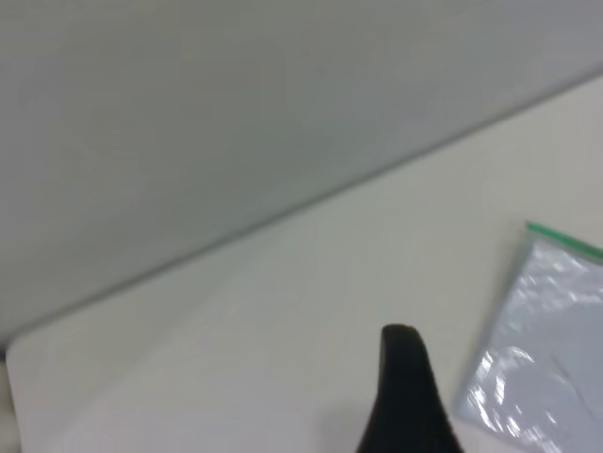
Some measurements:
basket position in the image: basket not found
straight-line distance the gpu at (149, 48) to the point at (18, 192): not found
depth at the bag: 63.8 centimetres
